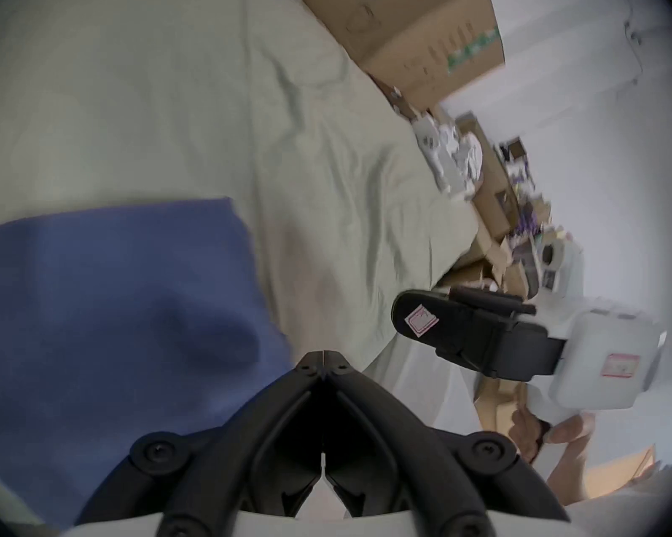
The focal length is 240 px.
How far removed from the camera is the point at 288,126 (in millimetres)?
244

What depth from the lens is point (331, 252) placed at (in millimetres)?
238

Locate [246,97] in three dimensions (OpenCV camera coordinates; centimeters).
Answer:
(-9.8, -19.1, 20.9)

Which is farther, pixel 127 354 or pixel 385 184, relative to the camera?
pixel 385 184

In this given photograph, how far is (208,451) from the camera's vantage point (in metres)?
0.044

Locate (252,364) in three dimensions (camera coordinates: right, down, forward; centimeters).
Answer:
(-5.4, 6.4, 14.5)

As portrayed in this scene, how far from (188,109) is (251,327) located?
199 mm

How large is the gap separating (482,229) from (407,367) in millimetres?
1173

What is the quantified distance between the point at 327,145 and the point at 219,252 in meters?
0.211

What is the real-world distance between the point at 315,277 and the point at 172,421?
16.1 centimetres

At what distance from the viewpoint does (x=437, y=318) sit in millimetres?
147

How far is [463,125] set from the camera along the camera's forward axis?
1.315m

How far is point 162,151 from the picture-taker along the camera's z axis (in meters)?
0.137

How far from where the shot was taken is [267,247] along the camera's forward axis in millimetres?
188

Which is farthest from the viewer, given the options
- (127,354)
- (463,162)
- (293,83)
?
(463,162)

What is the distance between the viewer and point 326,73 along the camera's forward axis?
0.361m

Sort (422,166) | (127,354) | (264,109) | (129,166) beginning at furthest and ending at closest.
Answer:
1. (422,166)
2. (264,109)
3. (129,166)
4. (127,354)

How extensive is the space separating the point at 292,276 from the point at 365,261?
0.341 feet

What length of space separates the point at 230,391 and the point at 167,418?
4.5 cm

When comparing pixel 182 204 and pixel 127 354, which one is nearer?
pixel 127 354

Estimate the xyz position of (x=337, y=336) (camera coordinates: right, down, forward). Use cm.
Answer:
(0.1, 6.2, 21.5)

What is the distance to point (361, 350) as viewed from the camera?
0.765 feet

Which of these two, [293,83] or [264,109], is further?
[293,83]
